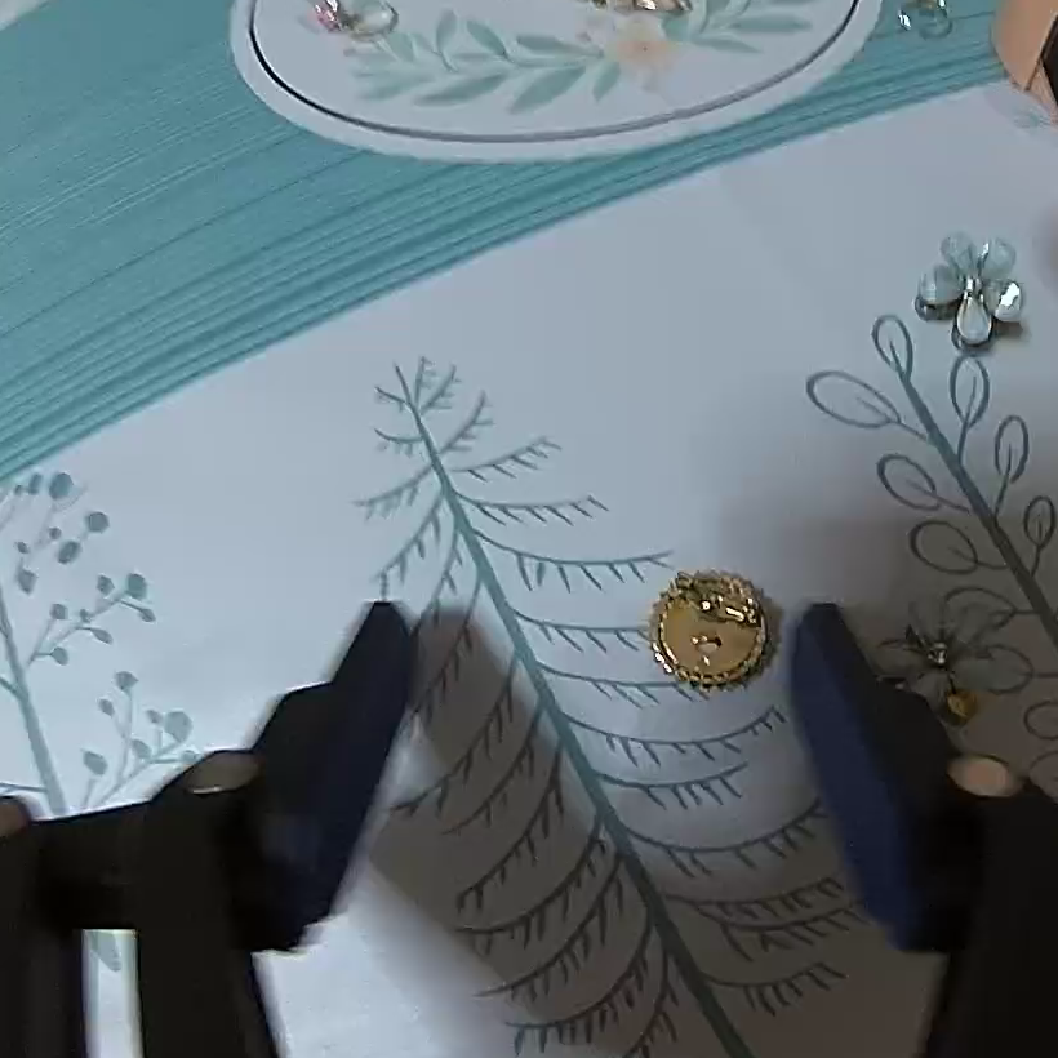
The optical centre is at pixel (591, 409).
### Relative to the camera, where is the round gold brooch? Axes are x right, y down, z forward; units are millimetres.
(19, 35, 127)

